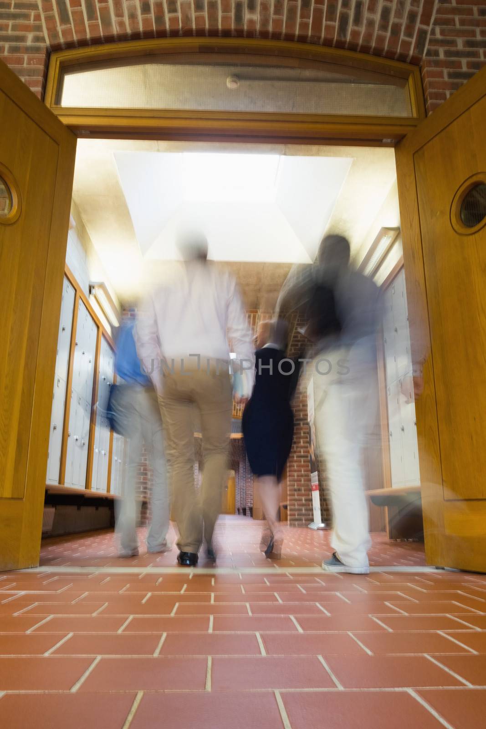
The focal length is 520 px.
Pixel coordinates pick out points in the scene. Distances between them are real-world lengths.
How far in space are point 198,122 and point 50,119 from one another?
765mm

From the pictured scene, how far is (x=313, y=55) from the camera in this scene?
116 inches

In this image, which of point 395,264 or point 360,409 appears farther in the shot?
point 395,264

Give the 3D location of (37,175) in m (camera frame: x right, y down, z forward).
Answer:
(-1.00, -0.92, 2.53)

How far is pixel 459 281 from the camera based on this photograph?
2410 mm

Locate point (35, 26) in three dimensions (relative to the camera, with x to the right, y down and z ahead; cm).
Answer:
(-113, -184, 282)

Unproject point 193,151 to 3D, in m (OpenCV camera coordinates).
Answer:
(-0.44, -1.91, 4.65)

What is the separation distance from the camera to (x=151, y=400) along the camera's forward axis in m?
3.08

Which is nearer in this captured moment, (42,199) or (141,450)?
(42,199)

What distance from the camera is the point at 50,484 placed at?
3.81 m

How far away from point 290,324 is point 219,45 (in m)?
1.63

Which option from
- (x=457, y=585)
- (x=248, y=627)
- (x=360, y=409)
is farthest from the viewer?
(x=360, y=409)

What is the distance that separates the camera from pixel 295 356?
3.06 m

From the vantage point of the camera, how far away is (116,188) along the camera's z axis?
539 centimetres

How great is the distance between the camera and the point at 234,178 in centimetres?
548

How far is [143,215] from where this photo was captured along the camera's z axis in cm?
604

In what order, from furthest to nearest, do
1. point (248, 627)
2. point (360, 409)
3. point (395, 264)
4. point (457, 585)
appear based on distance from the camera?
point (395, 264), point (360, 409), point (457, 585), point (248, 627)

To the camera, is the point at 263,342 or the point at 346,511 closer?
the point at 346,511

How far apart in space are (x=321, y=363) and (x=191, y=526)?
0.95 metres

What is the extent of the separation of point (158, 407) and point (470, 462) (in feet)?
5.74

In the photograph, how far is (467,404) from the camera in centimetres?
230

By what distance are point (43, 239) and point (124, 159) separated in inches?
111

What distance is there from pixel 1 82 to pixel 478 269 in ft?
7.64
